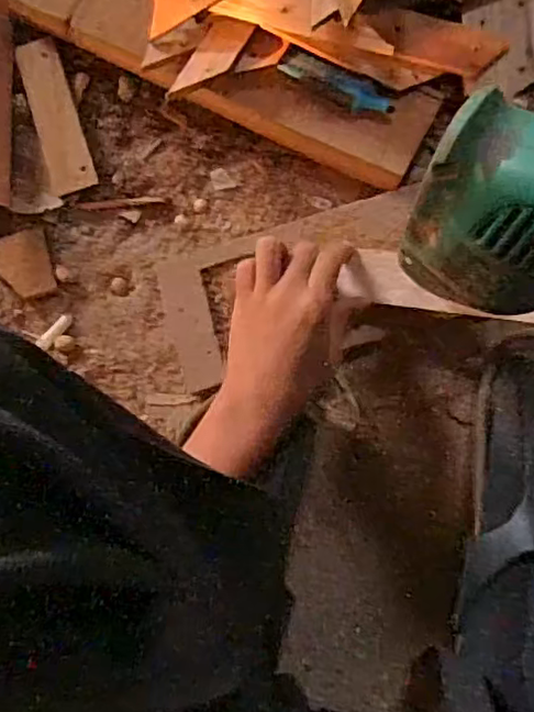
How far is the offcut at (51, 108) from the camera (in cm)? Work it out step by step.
Edges: (28, 42), (75, 193)
True span ≈ 13.0 cm
Span in the image = √((75 − 28)² + (193 − 42)²) = 158 px
Focal length ≈ 670 px
Depth = focal length × true span ÷ span in the image = 670 × 13.0 ÷ 158 = 55.1 cm
